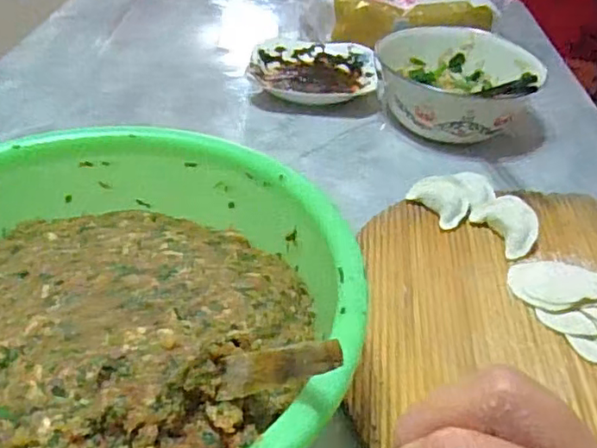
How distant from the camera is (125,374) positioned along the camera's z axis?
33.0cm

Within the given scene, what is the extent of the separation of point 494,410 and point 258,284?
0.879ft

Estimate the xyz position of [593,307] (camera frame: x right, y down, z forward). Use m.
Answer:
(0.235, 0.067, 0.479)

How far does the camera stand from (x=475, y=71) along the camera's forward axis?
0.808 metres

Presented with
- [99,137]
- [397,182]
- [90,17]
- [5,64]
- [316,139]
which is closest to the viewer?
[99,137]

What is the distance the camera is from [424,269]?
0.533 metres

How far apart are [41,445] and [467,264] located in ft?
1.231

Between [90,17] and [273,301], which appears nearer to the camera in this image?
[273,301]

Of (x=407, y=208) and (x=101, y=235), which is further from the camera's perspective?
(x=407, y=208)

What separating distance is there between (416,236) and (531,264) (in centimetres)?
10.5

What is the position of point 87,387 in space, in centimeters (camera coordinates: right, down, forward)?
(-11.5, 8.9, 32.6)

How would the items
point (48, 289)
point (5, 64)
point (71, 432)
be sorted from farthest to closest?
point (5, 64)
point (48, 289)
point (71, 432)

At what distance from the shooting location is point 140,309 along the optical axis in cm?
36.9

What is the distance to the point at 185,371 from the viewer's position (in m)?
0.333

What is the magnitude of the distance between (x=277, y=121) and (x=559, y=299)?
410 millimetres

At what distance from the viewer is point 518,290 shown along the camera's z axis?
512mm

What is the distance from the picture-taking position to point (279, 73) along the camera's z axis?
0.843 metres

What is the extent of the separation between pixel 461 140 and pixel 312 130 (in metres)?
0.179

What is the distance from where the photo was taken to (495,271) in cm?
53.2

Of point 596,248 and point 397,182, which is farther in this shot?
point 397,182

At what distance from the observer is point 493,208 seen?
58.1 centimetres

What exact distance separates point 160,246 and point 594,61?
1912 mm

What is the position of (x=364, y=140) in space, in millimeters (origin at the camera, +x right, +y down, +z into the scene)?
(80, -101, 728)
